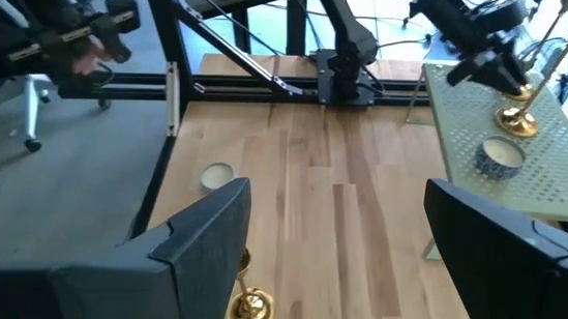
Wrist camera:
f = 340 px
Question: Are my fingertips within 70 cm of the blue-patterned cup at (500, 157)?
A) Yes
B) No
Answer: A)

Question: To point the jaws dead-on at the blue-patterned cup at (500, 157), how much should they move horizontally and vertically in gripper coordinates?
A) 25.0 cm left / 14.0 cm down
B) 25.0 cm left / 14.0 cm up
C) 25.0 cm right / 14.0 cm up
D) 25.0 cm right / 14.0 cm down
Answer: D)

